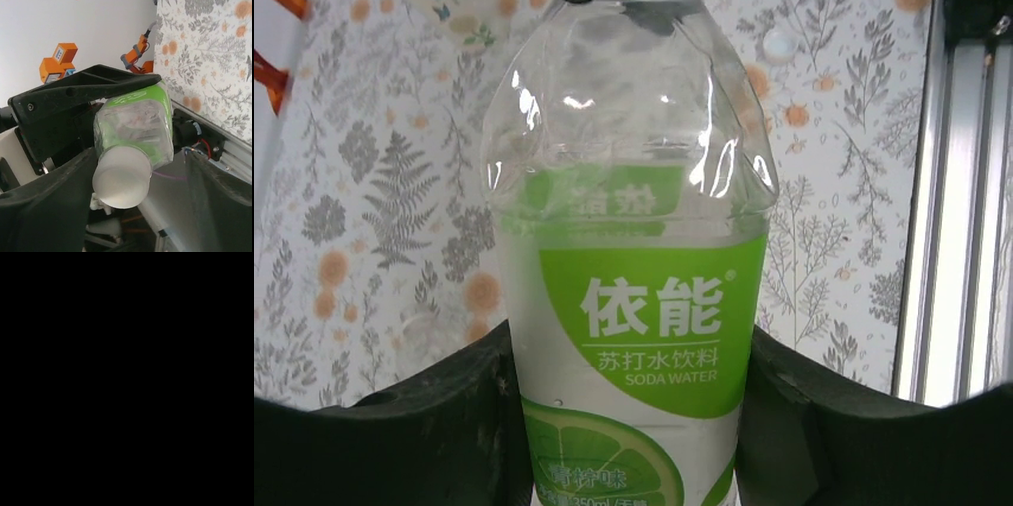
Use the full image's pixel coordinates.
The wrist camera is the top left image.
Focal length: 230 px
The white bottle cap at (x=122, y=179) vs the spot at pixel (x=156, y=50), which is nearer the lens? the white bottle cap at (x=122, y=179)
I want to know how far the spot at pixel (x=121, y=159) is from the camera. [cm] 12.4 cm
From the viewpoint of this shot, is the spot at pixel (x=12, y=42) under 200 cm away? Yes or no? yes
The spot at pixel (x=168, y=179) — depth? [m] 0.795 m
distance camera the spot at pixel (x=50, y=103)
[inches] 7.6 in
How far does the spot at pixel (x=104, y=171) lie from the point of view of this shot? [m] 0.124 m
